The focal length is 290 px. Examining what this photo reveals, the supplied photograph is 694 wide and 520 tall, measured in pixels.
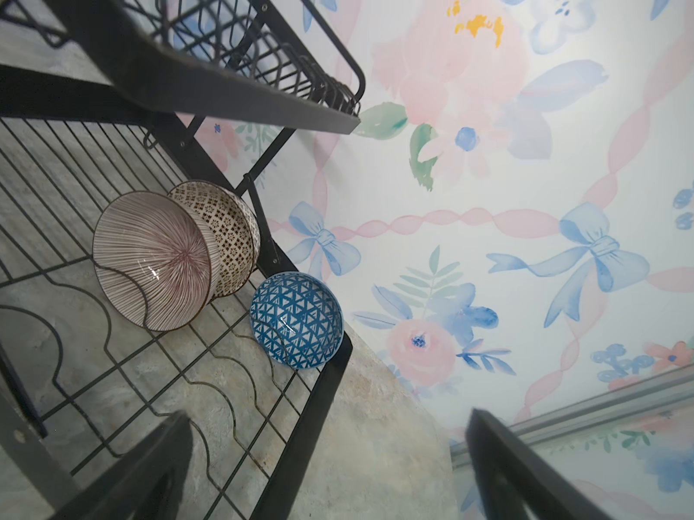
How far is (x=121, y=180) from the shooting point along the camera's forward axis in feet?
1.097

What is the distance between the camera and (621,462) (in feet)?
1.546

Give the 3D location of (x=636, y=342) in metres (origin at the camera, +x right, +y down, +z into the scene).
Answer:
(0.450, 0.121, 0.481)

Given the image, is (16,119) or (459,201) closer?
(16,119)

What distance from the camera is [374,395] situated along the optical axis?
1.630 ft

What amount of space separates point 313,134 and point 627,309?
0.537 metres

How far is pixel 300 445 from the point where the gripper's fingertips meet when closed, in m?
0.219

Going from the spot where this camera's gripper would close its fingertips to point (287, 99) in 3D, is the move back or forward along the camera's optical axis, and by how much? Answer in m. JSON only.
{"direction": "forward", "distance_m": 0.050}

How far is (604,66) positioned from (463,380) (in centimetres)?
48.4

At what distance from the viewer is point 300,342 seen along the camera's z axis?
0.383 meters

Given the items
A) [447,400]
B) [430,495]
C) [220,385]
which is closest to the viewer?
[220,385]

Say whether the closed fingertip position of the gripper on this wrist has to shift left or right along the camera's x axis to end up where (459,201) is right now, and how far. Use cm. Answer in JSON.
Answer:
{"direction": "right", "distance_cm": 17.3}

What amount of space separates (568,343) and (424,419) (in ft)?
0.921

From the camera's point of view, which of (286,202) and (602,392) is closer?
(286,202)

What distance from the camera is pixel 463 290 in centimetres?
50.0

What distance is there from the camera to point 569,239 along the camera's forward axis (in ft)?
1.449

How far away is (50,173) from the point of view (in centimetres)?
27.7

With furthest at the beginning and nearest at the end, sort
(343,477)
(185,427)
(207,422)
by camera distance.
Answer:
(343,477)
(207,422)
(185,427)

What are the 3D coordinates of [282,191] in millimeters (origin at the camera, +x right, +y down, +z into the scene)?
(-112, -108, 485)

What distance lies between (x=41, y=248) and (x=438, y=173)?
1.507 ft

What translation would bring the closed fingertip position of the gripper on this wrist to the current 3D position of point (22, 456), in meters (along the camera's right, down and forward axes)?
(-0.176, 0.054, 0.058)

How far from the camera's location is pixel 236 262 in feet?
0.940

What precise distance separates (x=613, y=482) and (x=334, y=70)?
0.700m

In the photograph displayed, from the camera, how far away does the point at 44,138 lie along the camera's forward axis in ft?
0.950

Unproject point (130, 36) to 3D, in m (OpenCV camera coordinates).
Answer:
(-0.057, -0.056, 0.074)

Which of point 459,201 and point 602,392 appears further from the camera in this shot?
point 602,392

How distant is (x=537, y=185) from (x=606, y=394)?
368 mm
